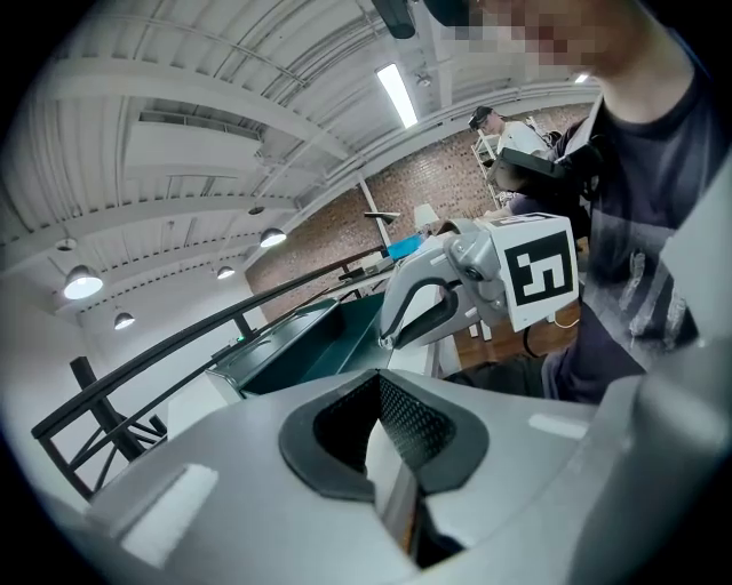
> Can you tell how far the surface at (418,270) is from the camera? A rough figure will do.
157 mm.
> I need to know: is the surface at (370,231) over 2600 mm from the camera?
Yep.
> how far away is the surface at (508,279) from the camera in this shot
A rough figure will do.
114 mm.
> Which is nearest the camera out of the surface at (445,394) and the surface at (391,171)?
The surface at (445,394).
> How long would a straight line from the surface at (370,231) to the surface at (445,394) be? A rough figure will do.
4012 mm.
